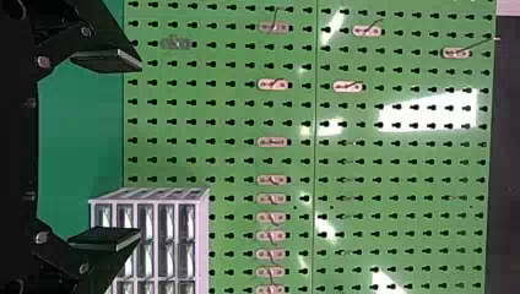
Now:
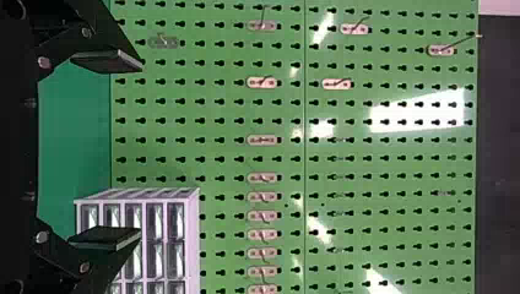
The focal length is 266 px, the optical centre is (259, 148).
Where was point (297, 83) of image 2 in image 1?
[308, 86]
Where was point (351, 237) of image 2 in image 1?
[359, 240]
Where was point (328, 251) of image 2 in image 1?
[336, 254]
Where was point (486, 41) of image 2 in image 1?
[503, 43]
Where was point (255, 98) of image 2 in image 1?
[266, 100]
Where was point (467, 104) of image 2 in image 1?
[482, 108]
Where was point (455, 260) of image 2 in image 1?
[465, 265]
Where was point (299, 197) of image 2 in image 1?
[308, 200]
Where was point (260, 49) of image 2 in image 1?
[272, 51]
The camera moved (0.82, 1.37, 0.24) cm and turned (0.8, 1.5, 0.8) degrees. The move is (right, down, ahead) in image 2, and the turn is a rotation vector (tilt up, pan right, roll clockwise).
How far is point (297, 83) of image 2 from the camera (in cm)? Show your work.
Match in image 1: (308, 86)
Lens distortion: small
With the camera's turn undone = (308, 86) rotated by (-0.8, -1.5, -0.8) degrees = (300, 90)
Parallax in y = 90 − 83 = 7 px, too small to triangulate
Depth ≈ 71.1 cm
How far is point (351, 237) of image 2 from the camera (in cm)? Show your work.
Match in image 1: (359, 240)
Lens distortion: small
With the camera's turn undone = (359, 240) rotated by (-0.8, -1.5, -0.8) degrees = (353, 242)
Parallax in y = 242 − 237 = 5 px, too small to triangulate
Depth ≈ 70.8 cm
